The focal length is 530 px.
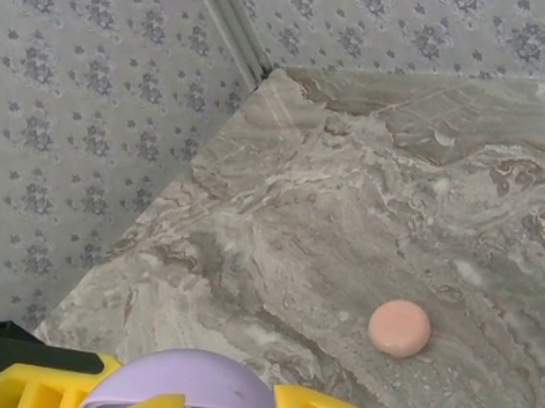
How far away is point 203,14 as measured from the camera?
32.45 inches

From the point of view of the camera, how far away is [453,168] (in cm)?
56.4

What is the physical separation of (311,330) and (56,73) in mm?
466

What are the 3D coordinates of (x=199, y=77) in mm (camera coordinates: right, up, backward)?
(-118, 202, -844)

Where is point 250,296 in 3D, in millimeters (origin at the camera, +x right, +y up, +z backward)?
(-23, -97, -550)

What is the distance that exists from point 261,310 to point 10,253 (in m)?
0.37

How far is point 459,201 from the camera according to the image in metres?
0.53

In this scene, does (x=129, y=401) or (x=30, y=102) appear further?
(x=30, y=102)

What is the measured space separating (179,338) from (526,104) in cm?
44.3

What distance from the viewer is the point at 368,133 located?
657mm

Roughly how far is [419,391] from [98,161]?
20.89 inches

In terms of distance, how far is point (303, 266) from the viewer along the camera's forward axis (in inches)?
21.68

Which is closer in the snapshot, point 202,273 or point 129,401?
point 129,401

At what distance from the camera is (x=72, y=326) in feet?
2.06

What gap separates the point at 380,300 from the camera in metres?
0.49

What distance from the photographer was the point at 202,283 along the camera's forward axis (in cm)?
59.1

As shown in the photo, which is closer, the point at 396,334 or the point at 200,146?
the point at 396,334

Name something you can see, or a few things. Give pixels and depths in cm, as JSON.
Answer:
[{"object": "pink disc", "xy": [399, 327], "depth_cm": 43.8}]
